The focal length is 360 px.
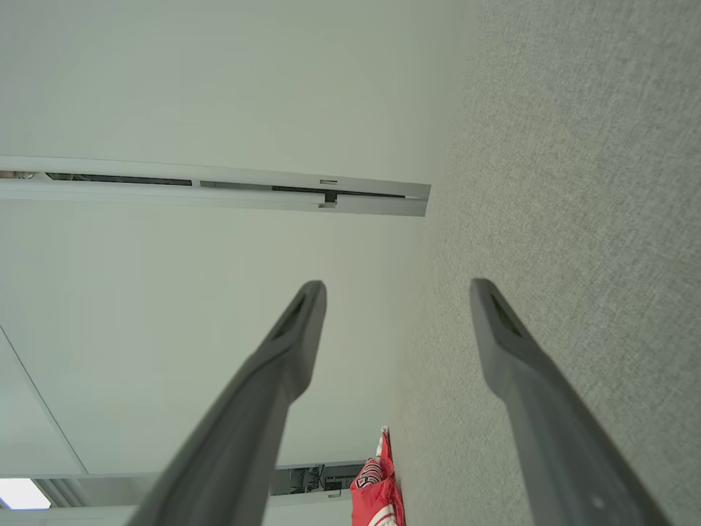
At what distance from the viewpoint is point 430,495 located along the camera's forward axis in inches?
14.54

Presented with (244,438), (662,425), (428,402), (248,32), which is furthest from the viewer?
(248,32)

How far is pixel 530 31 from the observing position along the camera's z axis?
0.21m

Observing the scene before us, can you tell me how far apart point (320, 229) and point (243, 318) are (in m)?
0.32

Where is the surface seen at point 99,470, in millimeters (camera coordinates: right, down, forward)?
(-826, 687, 1241)

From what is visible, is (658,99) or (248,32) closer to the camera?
(658,99)

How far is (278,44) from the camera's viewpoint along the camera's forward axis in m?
0.61

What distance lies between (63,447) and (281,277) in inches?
37.48

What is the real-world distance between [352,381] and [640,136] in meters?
1.03

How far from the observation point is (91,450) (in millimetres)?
1184

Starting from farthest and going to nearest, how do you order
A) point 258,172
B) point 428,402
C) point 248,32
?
1. point 258,172
2. point 248,32
3. point 428,402

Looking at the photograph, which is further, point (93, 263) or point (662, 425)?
point (93, 263)

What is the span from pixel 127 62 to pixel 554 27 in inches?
26.95

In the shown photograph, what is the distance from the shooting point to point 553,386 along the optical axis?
0.07 metres

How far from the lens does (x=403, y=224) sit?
31.61 inches

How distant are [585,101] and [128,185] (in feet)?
2.60

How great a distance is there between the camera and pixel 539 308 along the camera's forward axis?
191mm

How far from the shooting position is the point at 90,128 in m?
0.68

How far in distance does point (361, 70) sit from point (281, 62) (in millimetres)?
137

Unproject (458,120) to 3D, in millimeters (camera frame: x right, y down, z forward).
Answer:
(101, -132, 325)

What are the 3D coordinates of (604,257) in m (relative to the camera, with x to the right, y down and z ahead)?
(0.112, -0.002, 0.148)

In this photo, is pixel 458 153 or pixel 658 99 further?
pixel 458 153

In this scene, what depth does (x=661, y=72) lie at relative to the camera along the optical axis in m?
0.12
